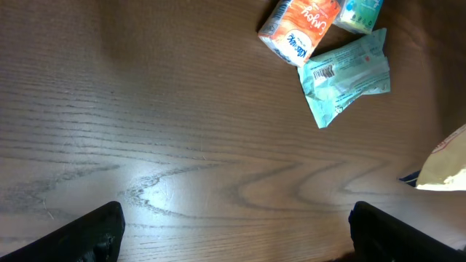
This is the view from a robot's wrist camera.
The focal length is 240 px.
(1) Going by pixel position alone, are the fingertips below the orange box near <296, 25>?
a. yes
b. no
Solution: a
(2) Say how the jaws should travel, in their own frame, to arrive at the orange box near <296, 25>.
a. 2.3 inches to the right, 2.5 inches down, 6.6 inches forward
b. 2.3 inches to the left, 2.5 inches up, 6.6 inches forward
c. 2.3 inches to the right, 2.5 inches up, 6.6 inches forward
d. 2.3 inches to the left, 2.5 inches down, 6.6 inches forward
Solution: c
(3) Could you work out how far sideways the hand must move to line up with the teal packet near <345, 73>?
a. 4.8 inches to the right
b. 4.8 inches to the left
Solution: a
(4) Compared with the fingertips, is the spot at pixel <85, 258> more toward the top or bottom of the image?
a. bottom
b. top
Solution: a
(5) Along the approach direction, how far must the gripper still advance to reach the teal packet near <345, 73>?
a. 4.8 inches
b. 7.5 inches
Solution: b
